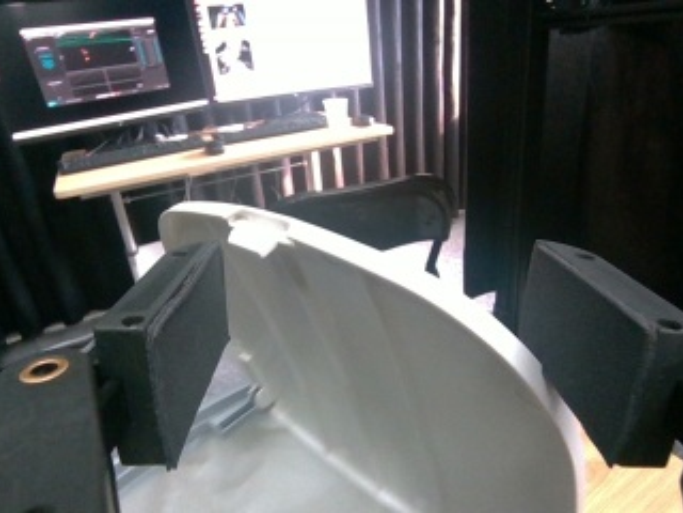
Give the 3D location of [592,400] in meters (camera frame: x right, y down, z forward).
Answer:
(0.044, 0.025, 0.081)

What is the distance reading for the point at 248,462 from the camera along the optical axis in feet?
0.831

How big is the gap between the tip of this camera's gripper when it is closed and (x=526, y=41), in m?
1.338

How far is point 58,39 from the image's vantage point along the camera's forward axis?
1.324m

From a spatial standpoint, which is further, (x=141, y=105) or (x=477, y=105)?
(x=141, y=105)

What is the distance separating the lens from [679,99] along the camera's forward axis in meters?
1.085

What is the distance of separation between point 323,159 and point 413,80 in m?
0.530

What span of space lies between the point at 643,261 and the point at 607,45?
0.574 metres

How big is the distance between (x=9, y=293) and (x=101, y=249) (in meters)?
0.367

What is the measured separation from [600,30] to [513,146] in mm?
349

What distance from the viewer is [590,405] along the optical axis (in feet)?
0.268

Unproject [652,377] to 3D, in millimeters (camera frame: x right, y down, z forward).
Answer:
(48, 19, 71)

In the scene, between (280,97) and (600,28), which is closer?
(600,28)

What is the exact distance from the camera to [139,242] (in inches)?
72.12

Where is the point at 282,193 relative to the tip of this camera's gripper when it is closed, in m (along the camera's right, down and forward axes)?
(-0.272, -0.290, 1.965)

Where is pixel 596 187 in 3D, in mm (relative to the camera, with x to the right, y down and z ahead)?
(719, -196, 1315)

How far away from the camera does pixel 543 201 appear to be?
142.5 centimetres

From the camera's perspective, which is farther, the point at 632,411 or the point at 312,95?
the point at 312,95

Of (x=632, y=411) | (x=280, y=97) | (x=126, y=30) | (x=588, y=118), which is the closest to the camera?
(x=632, y=411)

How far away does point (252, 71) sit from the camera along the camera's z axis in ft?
5.255

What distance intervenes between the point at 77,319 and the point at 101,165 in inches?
35.69

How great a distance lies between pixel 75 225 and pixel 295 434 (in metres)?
1.883

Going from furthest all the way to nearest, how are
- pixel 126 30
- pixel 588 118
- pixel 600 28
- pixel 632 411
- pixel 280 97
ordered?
pixel 280 97, pixel 126 30, pixel 588 118, pixel 600 28, pixel 632 411

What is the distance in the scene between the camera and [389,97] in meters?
2.015

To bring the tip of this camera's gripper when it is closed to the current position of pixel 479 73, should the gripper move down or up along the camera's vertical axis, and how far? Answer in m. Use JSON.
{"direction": "up", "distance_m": 0.520}

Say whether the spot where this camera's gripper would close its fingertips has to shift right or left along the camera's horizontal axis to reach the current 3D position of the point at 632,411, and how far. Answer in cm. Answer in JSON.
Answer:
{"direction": "right", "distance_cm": 3.9}

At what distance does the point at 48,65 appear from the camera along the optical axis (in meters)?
1.336
